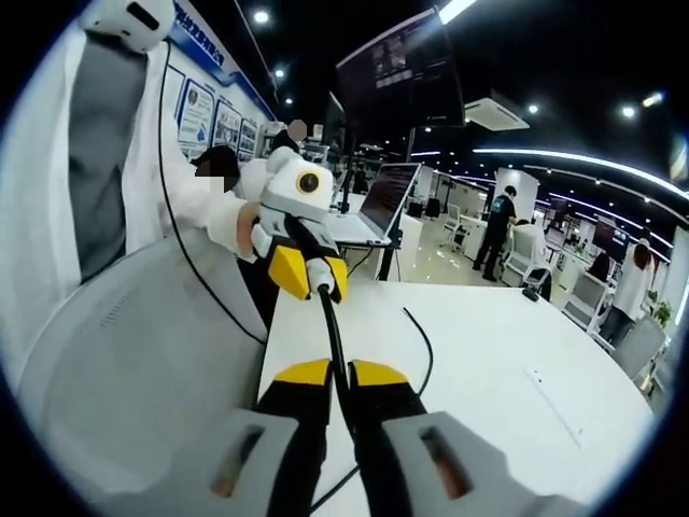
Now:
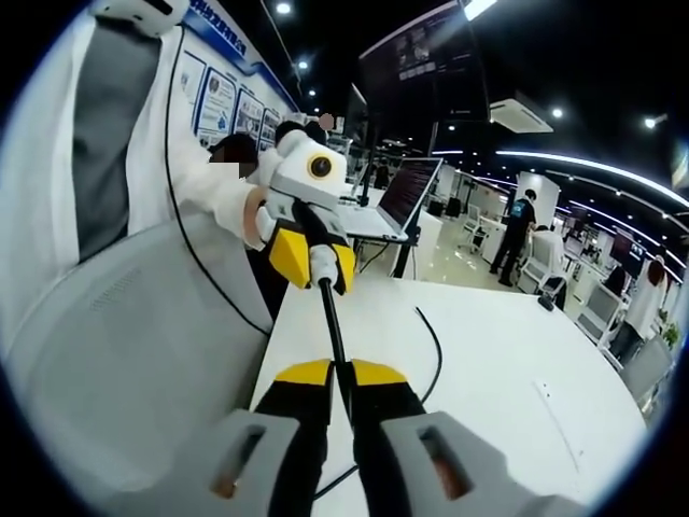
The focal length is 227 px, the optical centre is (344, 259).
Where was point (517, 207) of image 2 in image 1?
[496, 203]
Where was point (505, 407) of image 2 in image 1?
[498, 395]
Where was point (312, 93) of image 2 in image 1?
[289, 101]
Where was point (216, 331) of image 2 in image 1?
[216, 342]
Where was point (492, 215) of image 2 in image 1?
[472, 213]
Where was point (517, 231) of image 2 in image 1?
[498, 226]
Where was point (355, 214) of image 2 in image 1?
[338, 222]
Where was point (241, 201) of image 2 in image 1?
[233, 217]
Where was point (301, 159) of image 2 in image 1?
[291, 176]
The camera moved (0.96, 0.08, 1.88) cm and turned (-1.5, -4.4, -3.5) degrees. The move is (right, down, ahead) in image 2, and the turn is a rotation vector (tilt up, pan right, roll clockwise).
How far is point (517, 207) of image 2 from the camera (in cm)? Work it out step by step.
In image 1: (496, 203)
Lens distortion: too large to triangulate
Depth by eye ≈ 260.3 cm
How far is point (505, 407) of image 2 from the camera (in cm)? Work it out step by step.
In image 1: (498, 395)
Lens distortion: too large to triangulate
Depth by eye ≈ 27.4 cm
